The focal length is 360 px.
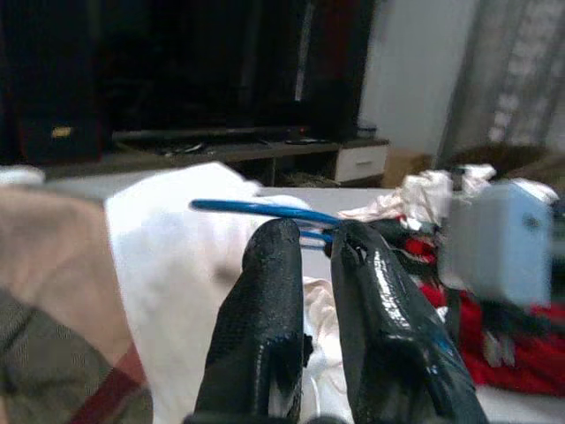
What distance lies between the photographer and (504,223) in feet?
0.487

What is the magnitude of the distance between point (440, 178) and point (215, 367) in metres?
0.584

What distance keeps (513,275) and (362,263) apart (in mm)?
108

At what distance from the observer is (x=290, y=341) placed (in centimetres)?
6.0

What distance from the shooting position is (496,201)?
15.3 centimetres

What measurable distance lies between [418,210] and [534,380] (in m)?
0.308

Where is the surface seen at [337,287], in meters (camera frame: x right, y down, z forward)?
(0.012, 0.017, 0.082)

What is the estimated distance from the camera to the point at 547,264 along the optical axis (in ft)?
0.497

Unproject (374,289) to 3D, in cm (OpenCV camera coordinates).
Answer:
(1.7, 1.4, 6.7)

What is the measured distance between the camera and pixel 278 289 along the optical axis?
0.067 meters

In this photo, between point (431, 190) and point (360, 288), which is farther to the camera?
point (431, 190)

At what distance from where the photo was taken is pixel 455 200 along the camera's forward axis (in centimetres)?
17.7

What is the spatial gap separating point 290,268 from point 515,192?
124 millimetres

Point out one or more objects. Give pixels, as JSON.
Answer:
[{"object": "blue hanger", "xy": [257, 209]}]

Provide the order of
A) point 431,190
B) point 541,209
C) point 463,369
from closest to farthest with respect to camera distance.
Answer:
point 463,369
point 541,209
point 431,190

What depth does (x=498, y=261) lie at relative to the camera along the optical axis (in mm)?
149

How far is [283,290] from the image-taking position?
0.067 m

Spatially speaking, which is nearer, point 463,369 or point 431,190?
point 463,369
